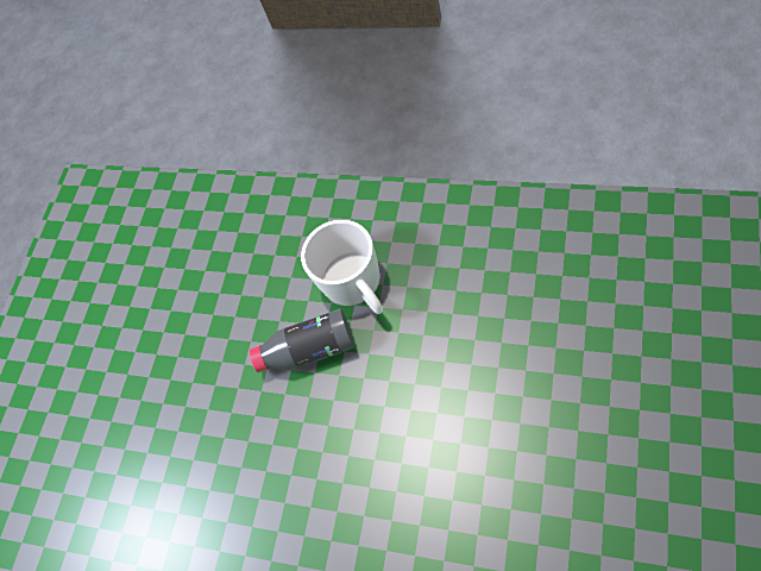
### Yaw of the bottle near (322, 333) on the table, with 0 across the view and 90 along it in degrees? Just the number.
16

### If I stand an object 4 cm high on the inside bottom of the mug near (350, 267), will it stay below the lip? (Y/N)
Y

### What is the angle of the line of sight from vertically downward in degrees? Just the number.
29

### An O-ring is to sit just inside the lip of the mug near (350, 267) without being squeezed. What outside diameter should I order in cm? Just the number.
8

